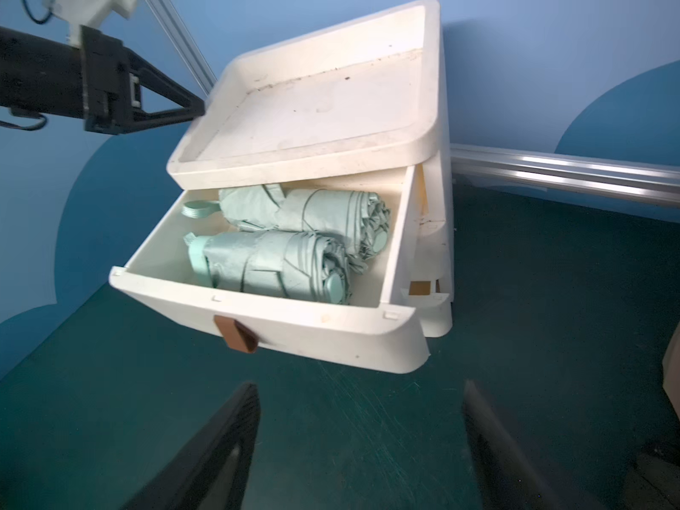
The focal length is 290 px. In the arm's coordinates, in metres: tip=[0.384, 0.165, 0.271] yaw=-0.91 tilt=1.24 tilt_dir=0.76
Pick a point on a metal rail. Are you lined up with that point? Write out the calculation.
Metal rail: pixel (608, 177)
Going straight down, the gripper lands at: (433, 494)
Error right in the picture ~ 0.269 m
Error up in the picture ~ 0.275 m
Picture right, in the arm's axes = (cos(yaw), sin(yaw)) = (cos(-0.91), sin(-0.91)) = (0.614, -0.790)
Picture up, in the arm's axes = (-sin(yaw), cos(yaw)) = (0.790, 0.614)
Move = error right * picture right + error up * picture up = 0.269 * (0.614, -0.790) + 0.275 * (0.790, 0.614) = (0.382, -0.044) m
New position = tip + move = (0.384, 0.165) + (0.382, -0.044) = (0.766, 0.121) m
Distance to move = sqrt(0.382**2 + (-0.044)**2) = 0.385 m
Lined up (within 0.02 m)? 0.385 >= 0.02, so no
